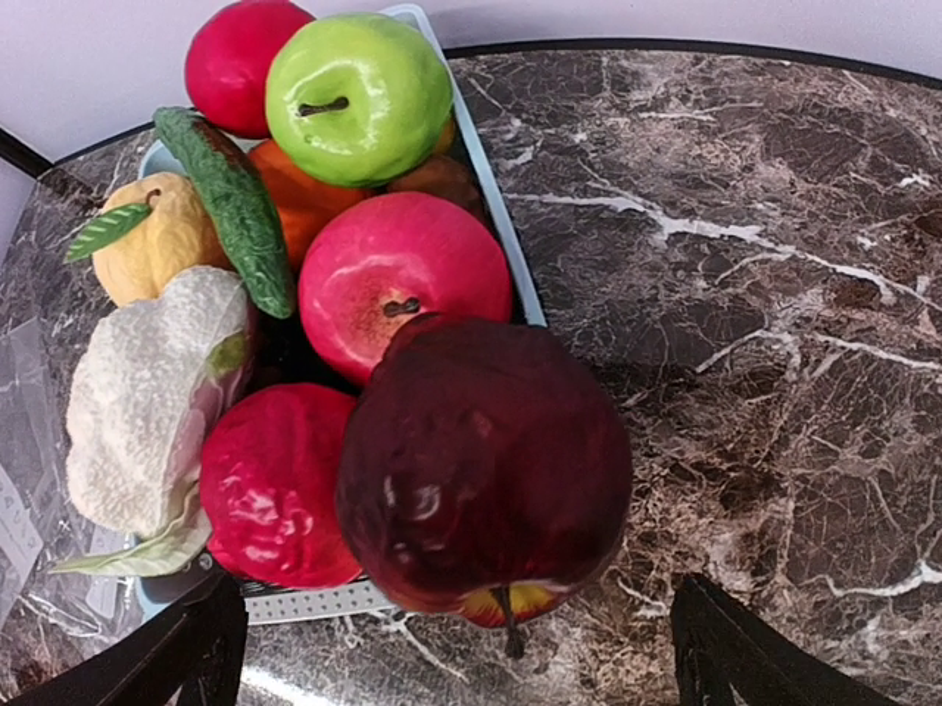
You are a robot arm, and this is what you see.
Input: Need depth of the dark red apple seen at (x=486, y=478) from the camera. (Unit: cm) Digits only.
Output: 9.3
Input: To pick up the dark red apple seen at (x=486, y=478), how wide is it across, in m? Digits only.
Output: 0.066
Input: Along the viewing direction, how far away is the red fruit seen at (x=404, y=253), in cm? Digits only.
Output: 15.5
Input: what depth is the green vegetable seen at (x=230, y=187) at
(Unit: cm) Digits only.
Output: 18.0
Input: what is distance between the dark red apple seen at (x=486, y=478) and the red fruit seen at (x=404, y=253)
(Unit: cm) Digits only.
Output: 8.5
